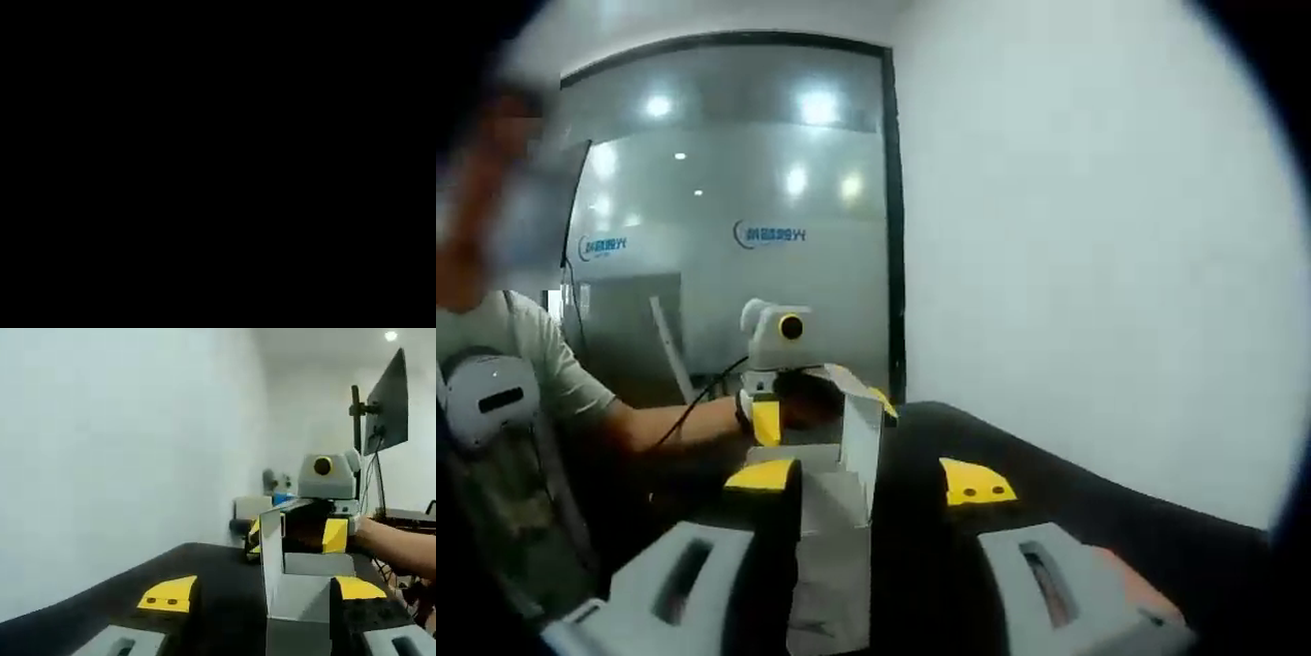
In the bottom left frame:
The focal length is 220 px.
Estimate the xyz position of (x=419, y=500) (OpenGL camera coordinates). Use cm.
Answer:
(229.0, -13.2, -171.0)

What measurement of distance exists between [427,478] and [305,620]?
9.214 feet

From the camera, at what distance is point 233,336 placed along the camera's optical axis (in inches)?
47.91

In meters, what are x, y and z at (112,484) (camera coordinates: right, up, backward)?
(-0.279, 0.016, -0.524)

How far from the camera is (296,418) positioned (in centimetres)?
223.9

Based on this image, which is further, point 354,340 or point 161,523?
point 354,340

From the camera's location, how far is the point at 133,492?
0.602 metres

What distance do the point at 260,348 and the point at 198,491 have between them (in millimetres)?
1874

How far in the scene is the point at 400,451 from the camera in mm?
1770

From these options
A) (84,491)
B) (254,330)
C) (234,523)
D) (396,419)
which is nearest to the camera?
(84,491)

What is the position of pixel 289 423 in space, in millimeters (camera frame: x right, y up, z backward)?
(789, 769, -2272)

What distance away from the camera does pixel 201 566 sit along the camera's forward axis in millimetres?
610

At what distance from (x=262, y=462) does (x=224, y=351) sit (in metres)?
1.213

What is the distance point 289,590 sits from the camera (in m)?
0.121

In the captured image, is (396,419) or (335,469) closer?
(335,469)

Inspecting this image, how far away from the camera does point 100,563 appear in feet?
1.551

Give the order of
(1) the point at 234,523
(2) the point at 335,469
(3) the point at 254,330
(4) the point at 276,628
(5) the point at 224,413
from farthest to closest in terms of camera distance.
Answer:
(3) the point at 254,330
(1) the point at 234,523
(5) the point at 224,413
(2) the point at 335,469
(4) the point at 276,628

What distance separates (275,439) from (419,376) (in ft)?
6.961

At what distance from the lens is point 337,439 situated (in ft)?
6.824

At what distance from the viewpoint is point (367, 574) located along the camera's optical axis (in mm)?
458

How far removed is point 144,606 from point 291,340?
2408 millimetres

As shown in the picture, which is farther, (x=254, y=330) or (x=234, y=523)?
(x=254, y=330)

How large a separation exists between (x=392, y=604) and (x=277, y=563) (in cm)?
7.9
